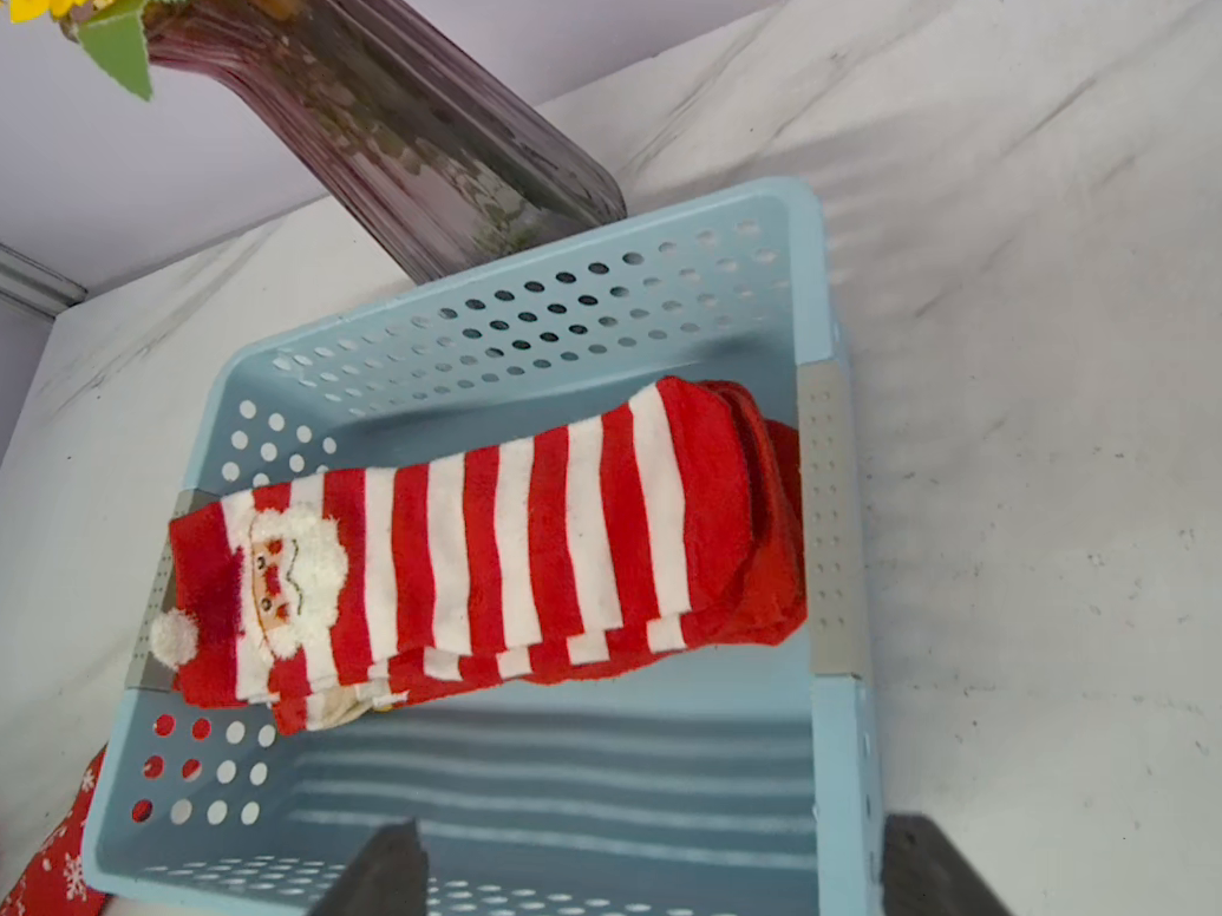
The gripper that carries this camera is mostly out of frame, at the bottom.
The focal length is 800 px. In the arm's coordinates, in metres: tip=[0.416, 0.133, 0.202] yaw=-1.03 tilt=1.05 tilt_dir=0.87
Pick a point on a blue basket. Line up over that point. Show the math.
Blue basket: pixel (646, 817)
Where the gripper would land: (946, 877)
Gap right in the picture ≈ -0.101 m
Gap up in the picture ≈ 0.016 m
Picture right, in the arm's axes = (cos(yaw), sin(yaw)) = (cos(-1.03), sin(-1.03)) = (0.515, -0.857)
Picture up, in the arm's axes = (-sin(yaw), cos(yaw)) = (0.857, 0.515)
Move = gap right × picture right + gap up × picture up = -0.101 × (0.515, -0.857) + 0.016 × (0.857, 0.515) = (-0.038, 0.095) m
Goal = tip + move = (0.416, 0.133) + (-0.038, 0.095) = (0.378, 0.228) m
Distance to move = √((-0.038)² + 0.095²) = 0.102 m
Lined up before moving (within 0.02 m)? 0.102 ≥ 0.02, so no
